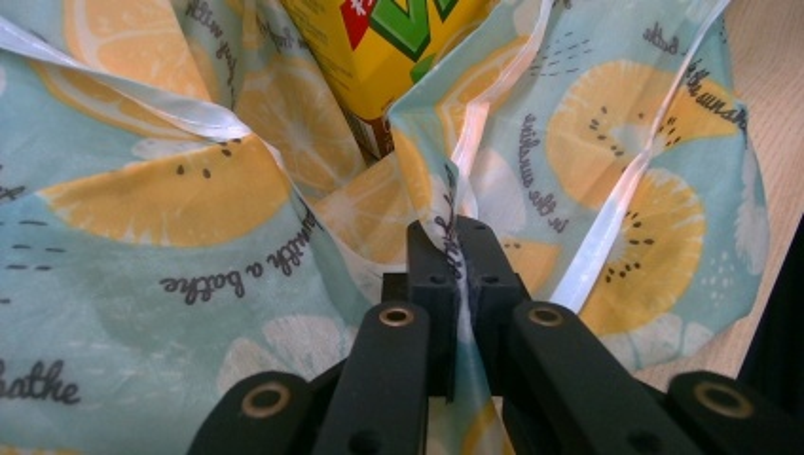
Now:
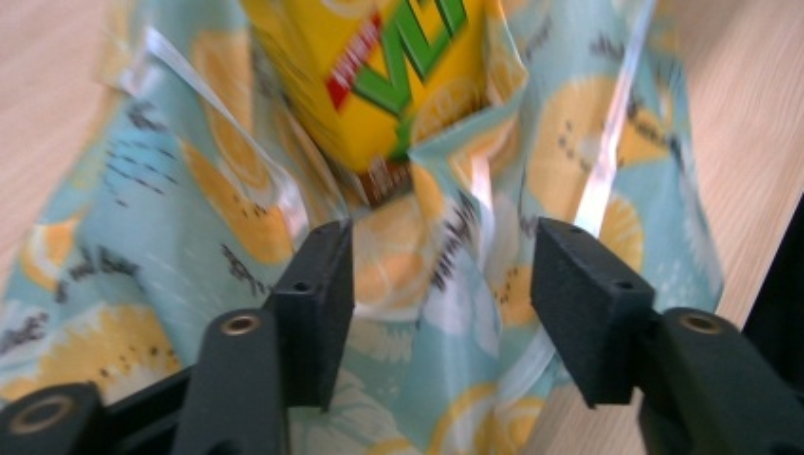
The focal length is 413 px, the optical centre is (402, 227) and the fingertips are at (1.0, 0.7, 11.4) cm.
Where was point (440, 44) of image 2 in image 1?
out of view
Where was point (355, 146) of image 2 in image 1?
[369, 92]
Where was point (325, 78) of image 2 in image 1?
[340, 4]
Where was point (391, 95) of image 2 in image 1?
[409, 31]
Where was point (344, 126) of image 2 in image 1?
[357, 64]
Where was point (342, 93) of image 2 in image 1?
[358, 22]
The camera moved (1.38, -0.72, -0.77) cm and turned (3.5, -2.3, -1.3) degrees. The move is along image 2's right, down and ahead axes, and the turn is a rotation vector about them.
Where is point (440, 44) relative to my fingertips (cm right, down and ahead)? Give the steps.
Match in image 1: out of view, so can't triangulate
Estimated depth ≈ 13.7 cm
Right of the camera = (x - centre x) · depth / focal length = (440 - 402) · 13.7 / 413 = 1.3 cm
Down from the camera = (y - centre y) · depth / focal length = (44 - 227) · 13.7 / 413 = -6.1 cm
Offset = (right, down, depth) - fingertips = (1.3, -6.1, 13.7) - (1.0, 0.7, 11.4) = (0.3, -6.8, 2.3) cm
Is that point where the fingertips would close? no
